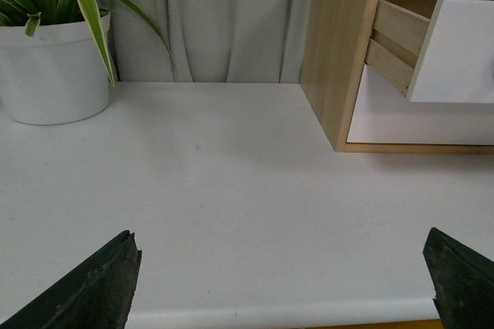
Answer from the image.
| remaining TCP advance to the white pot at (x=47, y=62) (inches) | 14 |
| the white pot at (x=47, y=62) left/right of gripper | left |
